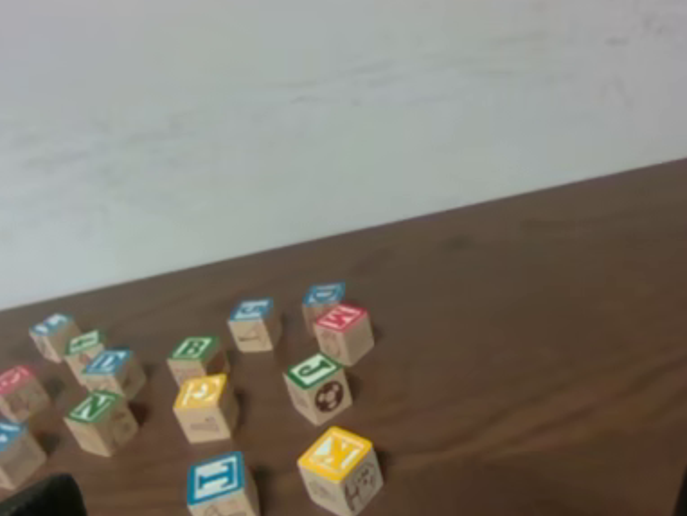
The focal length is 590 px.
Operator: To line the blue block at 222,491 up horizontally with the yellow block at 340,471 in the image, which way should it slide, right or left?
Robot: right
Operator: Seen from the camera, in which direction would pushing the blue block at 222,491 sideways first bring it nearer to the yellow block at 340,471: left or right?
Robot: right
